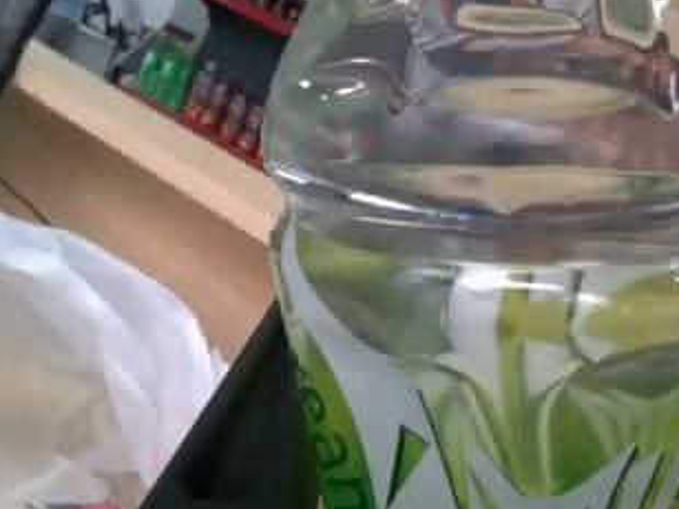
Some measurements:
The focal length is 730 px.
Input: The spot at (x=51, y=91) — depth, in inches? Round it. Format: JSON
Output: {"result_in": 26}
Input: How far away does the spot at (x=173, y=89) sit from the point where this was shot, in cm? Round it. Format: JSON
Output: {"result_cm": 220}
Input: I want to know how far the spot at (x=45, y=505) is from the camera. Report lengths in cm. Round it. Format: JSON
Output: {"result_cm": 41}
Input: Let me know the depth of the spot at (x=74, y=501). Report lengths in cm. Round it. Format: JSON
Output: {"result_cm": 41}
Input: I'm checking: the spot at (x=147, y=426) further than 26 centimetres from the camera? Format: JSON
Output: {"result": true}
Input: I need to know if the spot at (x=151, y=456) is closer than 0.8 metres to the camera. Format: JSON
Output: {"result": true}
